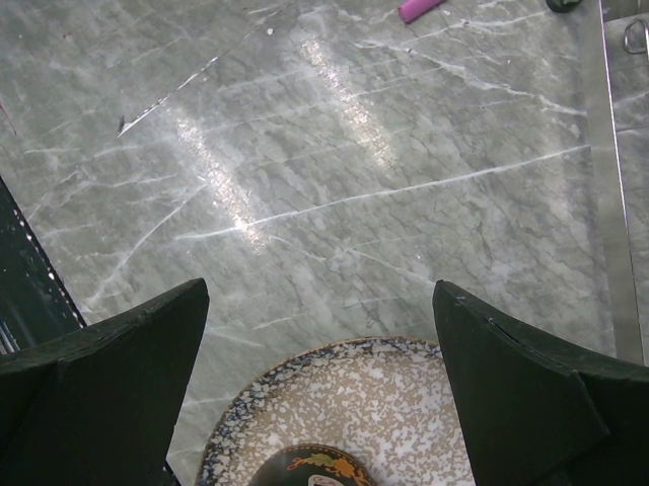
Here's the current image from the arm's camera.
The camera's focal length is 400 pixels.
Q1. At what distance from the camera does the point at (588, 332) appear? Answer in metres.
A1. ~0.266 m.

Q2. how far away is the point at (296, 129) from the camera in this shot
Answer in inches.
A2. ~11.7 in.

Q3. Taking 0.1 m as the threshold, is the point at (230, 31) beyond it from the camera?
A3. Yep.

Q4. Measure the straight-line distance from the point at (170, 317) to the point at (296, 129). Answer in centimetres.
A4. ~20.8 cm.

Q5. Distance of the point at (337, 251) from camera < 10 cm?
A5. Nope.

